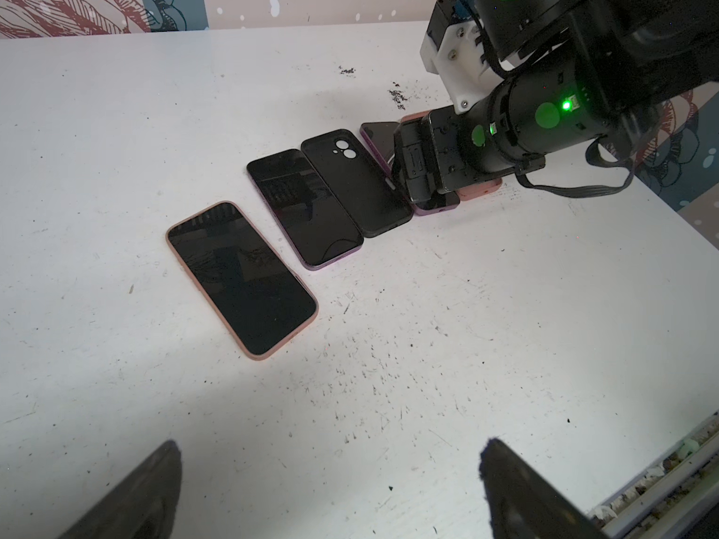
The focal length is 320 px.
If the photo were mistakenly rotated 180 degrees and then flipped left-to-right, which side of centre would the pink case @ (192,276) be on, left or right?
left
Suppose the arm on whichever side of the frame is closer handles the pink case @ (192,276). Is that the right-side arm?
no
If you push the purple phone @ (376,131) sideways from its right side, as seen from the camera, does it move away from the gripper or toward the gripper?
toward the gripper
